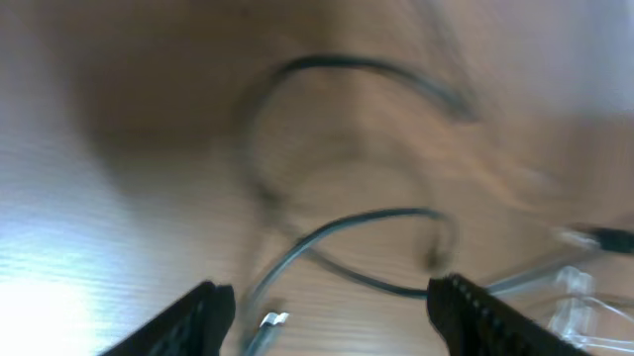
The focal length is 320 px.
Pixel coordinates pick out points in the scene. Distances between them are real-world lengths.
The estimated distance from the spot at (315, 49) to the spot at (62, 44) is 0.112 meters.
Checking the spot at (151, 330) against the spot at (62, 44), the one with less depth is the spot at (151, 330).
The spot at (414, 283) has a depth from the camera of 0.284 meters.
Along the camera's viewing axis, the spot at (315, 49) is 0.177 meters out.
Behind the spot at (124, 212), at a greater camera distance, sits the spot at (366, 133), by 0.074 meters.
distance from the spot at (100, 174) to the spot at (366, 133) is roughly 0.148 meters
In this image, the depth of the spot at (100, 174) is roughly 0.131 meters.
